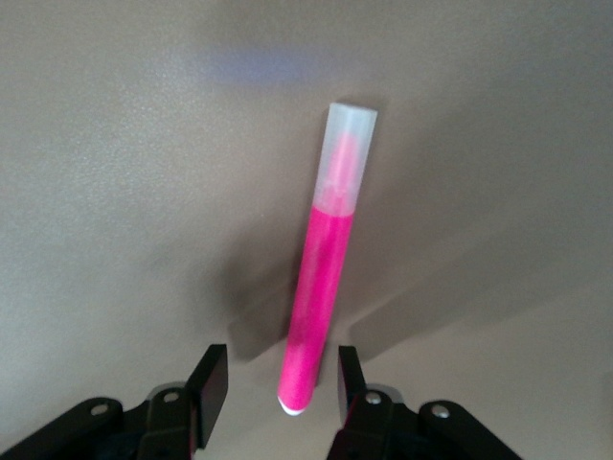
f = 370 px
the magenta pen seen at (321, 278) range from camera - 14 centimeters
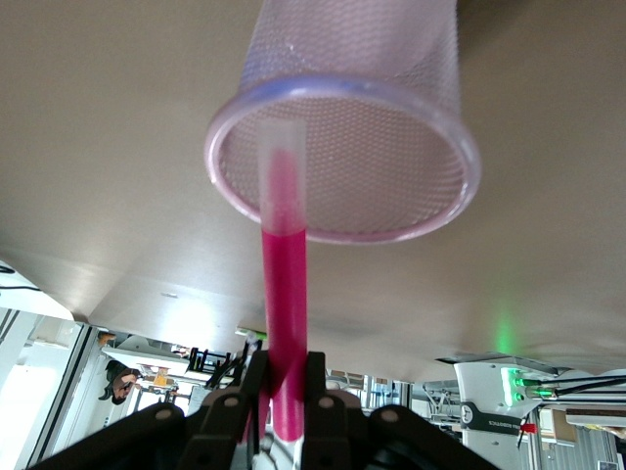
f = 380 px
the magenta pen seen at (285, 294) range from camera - 13 centimeters
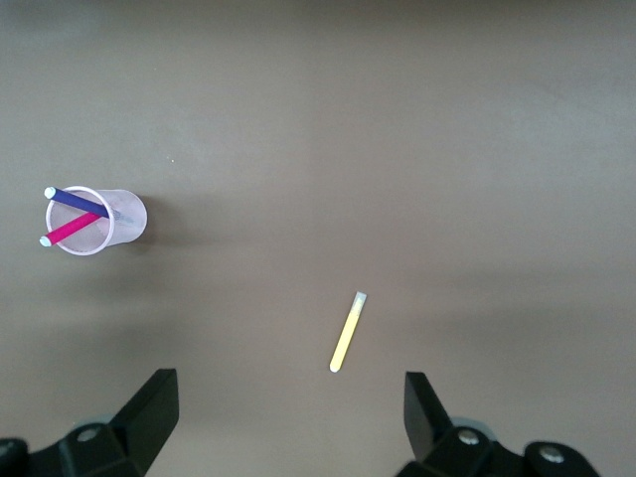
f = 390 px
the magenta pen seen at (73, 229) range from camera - 50 centimeters
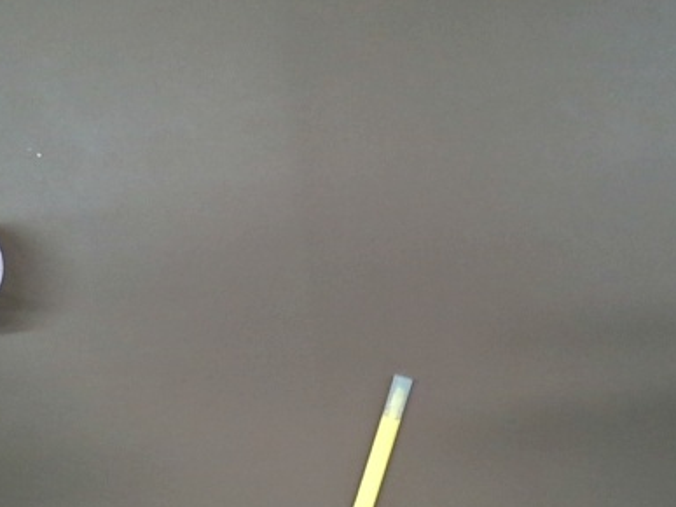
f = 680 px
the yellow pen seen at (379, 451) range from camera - 56 centimeters
